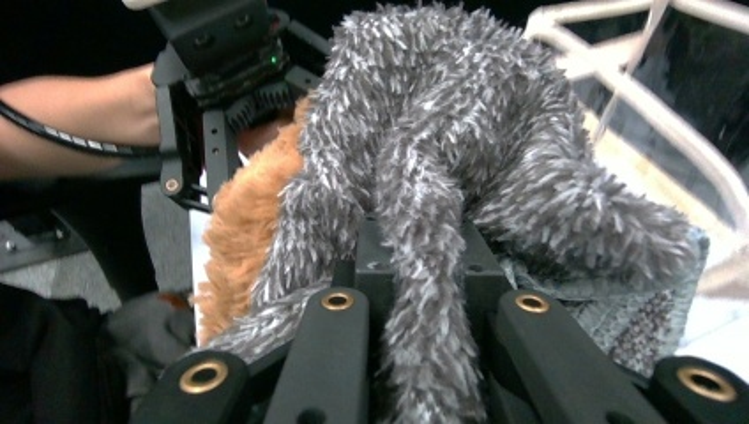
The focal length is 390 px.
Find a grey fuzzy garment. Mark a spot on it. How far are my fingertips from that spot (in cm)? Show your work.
Where the fingertips would meet: pixel (404, 234), depth ≈ 11.2 cm
Grey fuzzy garment: pixel (444, 142), depth ≈ 9.1 cm
Ahead = object depth - fingertip depth = 9.1 - 11.2 = -2.1 cm
Right of the fingertips ≈ 0.8 cm
Down from the fingertips ≈ -2.3 cm
Distance = √(ahead² + right² + down²) = √((-2.1)² + 0.8² + (-2.3)²) = 3.2 cm
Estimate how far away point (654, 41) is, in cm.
36.9
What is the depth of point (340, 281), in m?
0.083
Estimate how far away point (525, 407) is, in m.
0.061
